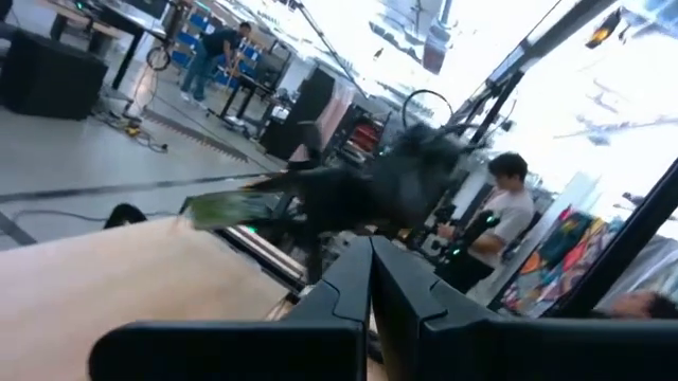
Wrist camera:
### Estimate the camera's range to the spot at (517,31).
3526 mm

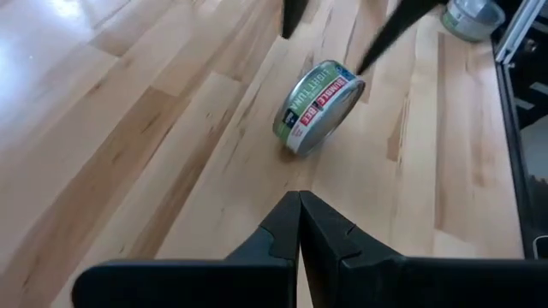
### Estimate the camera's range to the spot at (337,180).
267 mm

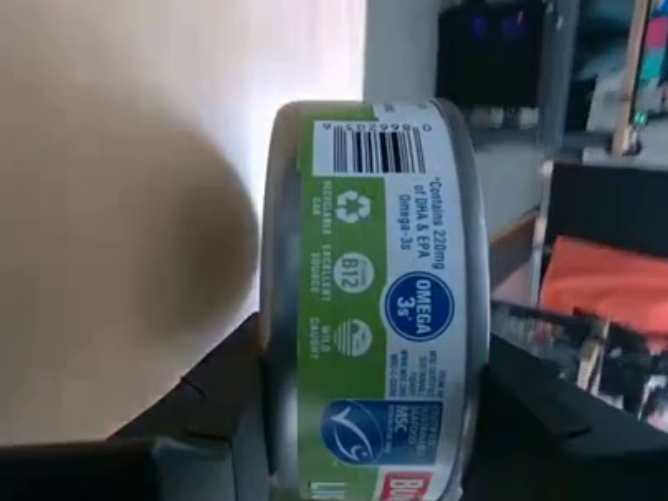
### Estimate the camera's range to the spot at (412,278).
78 mm

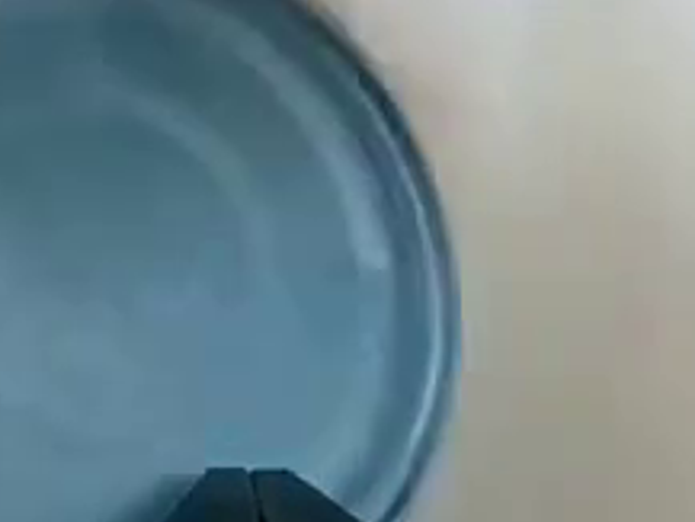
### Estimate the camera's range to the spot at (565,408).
145 mm

